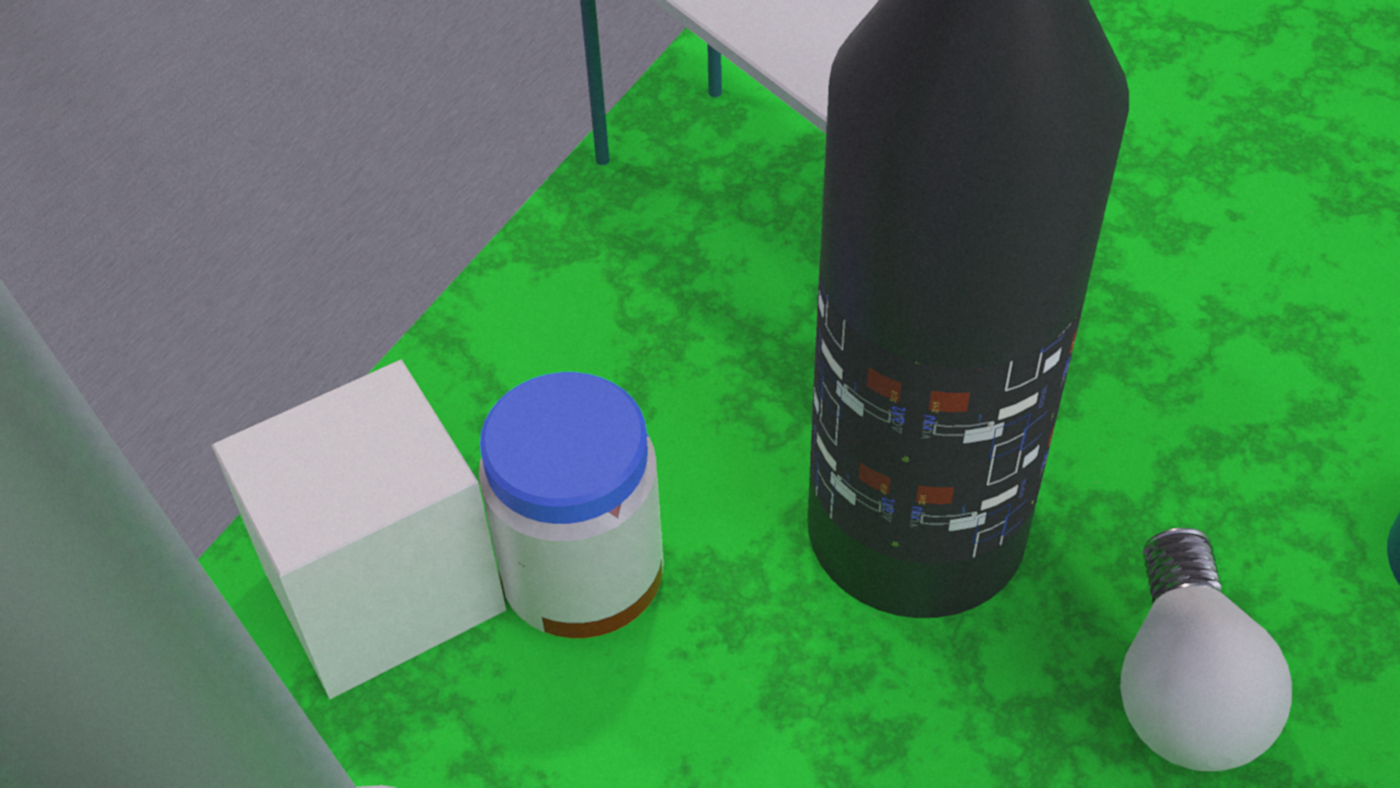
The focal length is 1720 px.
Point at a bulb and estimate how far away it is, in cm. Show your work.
Location: (1201, 664)
Edge pixels: (1122, 699), (1249, 618)
Apparent size = √((1249 − 1122)² + (699 − 618)²) = 151 px
Physical size ≈ 5.2 cm
Depth = focal length × physical size / apparent size = 1720 × 5.2 / 151 = 59.2 cm
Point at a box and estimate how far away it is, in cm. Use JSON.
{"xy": [365, 525], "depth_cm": 58.8}
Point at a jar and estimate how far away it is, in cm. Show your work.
Location: (572, 504)
Edge pixels: (486, 513), (658, 496)
Apparent size = √((658 − 486)² + (513 − 496)²) = 173 px
Physical size ≈ 6.1 cm
Depth = focal length × physical size / apparent size = 1720 × 6.1 / 173 = 60.6 cm
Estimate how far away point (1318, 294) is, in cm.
75.8
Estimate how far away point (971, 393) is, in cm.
55.0
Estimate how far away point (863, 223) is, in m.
0.511
